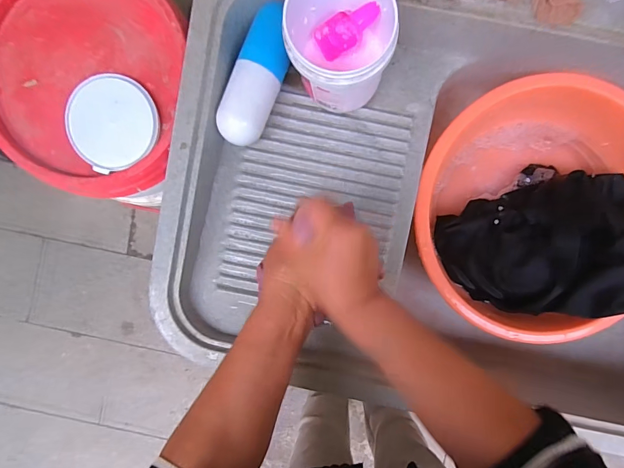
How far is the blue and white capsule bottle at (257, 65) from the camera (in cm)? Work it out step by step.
Opposite edges: (281, 3), (227, 142)
Actual span ≈ 19.3 cm
Span in the image = √((281 - 227)² + (142 - 3)²) = 149 px
Focal length ≈ 370 px
Distance from the camera = focal length × actual span / span in the image = 370 × 19.3 / 149 = 47.9 cm
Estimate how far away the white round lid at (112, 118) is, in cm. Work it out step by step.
Opposite edges: (109, 73), (109, 174)
Actual span ≈ 13.6 cm
Span in the image = 174 - 73 = 101 px
Distance from the camera = focal length × actual span / span in the image = 370 × 13.6 / 101 = 49.8 cm
